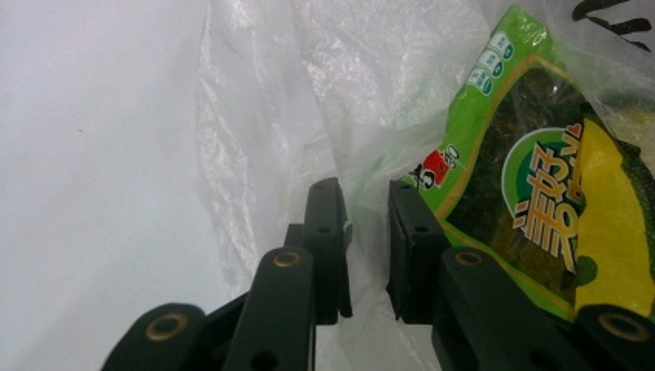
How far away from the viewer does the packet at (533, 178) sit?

I'd estimate 0.112 meters.

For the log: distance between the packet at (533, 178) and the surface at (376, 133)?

I get 0.055 meters.

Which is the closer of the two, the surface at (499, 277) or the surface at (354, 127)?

Should be the surface at (499, 277).

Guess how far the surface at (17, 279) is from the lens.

I'd say 0.136 meters.

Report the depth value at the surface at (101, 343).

Somewhere near 0.132 meters.

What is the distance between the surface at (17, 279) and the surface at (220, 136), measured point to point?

Around 0.102 meters.

